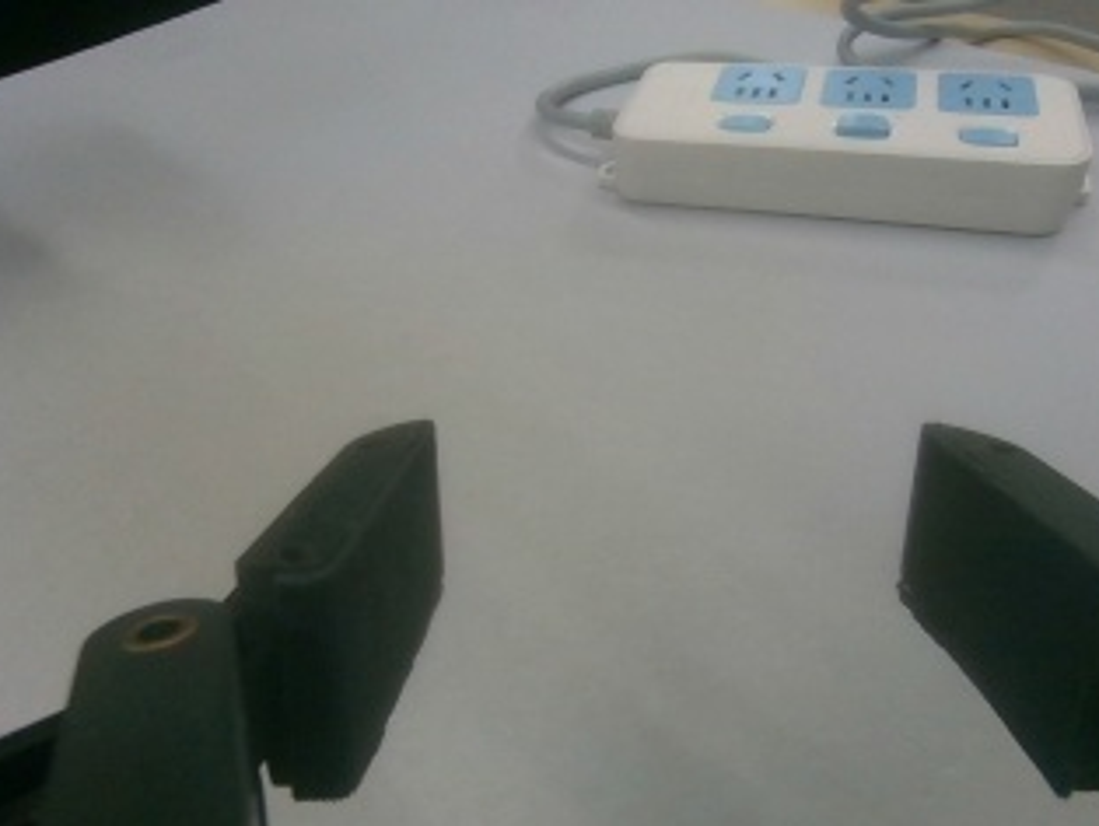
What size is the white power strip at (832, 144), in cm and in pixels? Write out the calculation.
True size ≈ 16.1 cm
Edge pixels: (615, 134), (1091, 157)
Apparent size = sqrt((1091 - 615)^2 + (157 - 134)^2) = 477 px
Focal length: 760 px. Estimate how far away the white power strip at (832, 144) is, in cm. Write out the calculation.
Distance = focal length * true size / apparent size = 760 * 16.1 / 477 = 25.7 cm
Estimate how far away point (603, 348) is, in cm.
24.7
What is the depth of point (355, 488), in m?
0.081
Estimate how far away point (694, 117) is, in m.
0.288
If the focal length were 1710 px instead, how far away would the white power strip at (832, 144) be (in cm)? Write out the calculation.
Distance = focal length * true size / apparent size = 1710 * 16.1 / 477 = 57.7 cm
